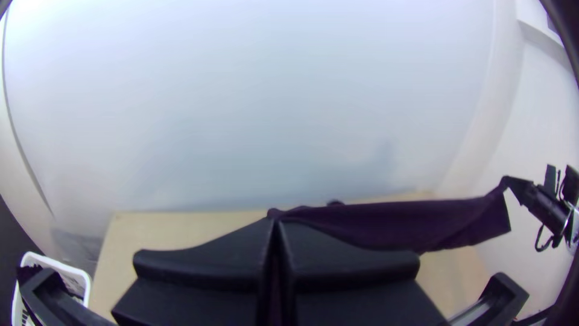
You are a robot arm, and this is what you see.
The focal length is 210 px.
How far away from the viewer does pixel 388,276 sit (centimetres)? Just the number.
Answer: 3.8
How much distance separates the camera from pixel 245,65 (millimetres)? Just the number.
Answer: 381
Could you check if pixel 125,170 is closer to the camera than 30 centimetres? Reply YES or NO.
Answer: NO.
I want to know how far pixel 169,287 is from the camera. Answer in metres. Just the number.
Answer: 0.037
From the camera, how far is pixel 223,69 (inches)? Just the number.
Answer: 14.8
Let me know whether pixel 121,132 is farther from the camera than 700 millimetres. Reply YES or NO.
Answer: NO.
